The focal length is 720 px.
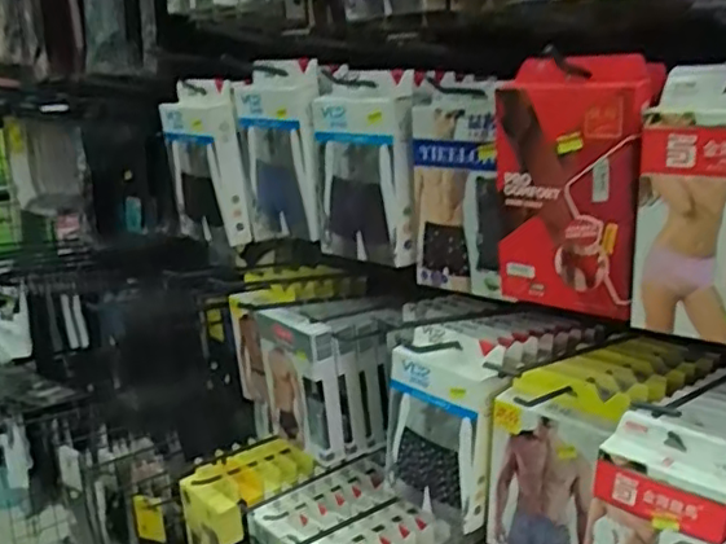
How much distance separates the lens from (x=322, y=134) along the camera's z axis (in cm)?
87.2

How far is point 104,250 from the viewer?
1660 mm

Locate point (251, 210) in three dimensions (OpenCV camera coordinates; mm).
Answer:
(-149, -81, 1010)

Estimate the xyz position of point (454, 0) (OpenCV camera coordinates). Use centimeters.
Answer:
(9.7, -27.9, 77.9)

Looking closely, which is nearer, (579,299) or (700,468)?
(700,468)

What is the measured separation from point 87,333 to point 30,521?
74.5cm

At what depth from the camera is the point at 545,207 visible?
0.623 m

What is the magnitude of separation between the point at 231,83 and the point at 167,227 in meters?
0.615

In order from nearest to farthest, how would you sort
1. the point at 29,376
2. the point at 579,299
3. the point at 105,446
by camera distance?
the point at 579,299 → the point at 105,446 → the point at 29,376

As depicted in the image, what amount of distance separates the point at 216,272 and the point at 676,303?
3.276 ft

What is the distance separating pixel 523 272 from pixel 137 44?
723mm

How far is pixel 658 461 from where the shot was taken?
0.566 meters

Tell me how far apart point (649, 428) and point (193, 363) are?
116.6cm

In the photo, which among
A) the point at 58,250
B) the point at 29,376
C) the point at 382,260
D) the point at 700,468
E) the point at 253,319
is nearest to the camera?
the point at 700,468

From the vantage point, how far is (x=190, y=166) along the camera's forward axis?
101.4 centimetres

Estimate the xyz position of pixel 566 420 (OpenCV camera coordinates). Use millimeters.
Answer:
(198, 144, 676)

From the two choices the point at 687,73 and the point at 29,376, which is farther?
the point at 29,376

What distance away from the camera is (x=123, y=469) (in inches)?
60.53

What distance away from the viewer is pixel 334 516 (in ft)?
3.410

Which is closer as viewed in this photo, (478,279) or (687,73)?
(687,73)

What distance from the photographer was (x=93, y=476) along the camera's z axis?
5.393 feet

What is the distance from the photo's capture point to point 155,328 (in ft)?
4.952

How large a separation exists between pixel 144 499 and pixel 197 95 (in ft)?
2.613
